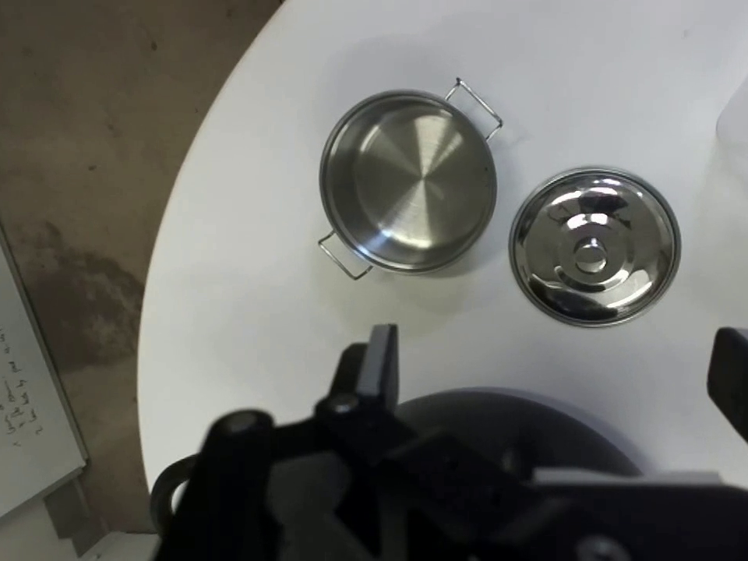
Does the lid come after or before the image centre in a right-to-left scan?
1: before 2: after
=> 1
As a diptych made by cutting this image in two, which panel omits the lid, left or right?
1: right 2: left
=> 2
